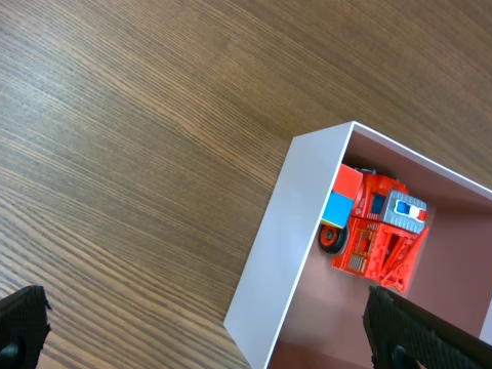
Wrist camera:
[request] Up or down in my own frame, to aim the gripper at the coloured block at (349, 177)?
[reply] Down.
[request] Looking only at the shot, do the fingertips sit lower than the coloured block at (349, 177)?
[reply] Yes.
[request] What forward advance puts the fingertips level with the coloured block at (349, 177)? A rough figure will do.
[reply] 183 mm.
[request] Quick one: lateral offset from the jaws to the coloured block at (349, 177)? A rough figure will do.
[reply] 119 mm to the right.
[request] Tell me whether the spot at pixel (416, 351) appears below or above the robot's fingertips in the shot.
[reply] Below.
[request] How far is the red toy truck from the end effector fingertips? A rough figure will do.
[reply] 229 mm.
